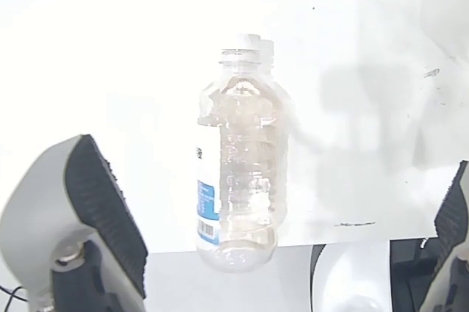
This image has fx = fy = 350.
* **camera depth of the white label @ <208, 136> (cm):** 26
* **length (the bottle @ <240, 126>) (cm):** 19
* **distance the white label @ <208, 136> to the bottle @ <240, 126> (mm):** 26
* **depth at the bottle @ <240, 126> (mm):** 268
